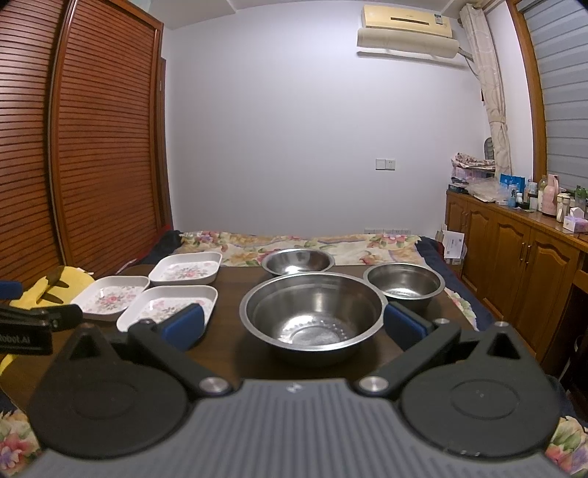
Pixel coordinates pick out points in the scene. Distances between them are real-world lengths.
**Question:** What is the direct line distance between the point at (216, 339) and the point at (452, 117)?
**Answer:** 233cm

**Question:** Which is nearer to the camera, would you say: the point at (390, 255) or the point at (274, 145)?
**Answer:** The point at (390, 255)

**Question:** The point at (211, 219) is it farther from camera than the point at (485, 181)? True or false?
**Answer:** True

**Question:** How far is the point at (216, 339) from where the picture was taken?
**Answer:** 32cm

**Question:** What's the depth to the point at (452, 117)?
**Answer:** 180cm

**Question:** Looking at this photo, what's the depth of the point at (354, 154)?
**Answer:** 200cm

